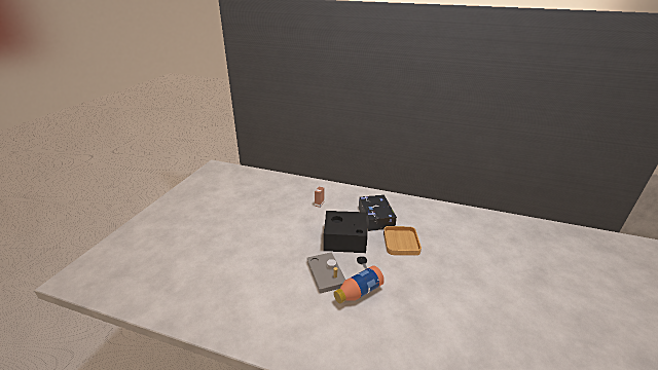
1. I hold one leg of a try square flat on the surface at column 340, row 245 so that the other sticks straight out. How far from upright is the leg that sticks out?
90 deg.
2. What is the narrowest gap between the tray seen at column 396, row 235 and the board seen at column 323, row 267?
15 cm.
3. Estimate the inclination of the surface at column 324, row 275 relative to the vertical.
90 deg.
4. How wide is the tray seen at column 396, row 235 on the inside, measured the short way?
9 cm.
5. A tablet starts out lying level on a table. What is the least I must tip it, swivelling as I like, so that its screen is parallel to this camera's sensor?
59 deg.
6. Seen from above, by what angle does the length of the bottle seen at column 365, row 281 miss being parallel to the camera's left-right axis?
35 deg.
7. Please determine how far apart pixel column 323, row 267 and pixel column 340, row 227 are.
12 cm.
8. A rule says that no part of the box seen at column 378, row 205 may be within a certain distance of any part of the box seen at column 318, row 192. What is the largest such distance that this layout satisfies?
11 cm.
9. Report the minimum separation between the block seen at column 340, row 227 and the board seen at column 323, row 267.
2 cm.
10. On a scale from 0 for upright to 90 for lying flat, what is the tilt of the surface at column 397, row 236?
90 deg.
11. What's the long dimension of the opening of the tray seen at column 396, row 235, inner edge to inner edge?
10 cm.
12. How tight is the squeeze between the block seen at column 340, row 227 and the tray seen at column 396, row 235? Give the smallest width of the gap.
5 cm.
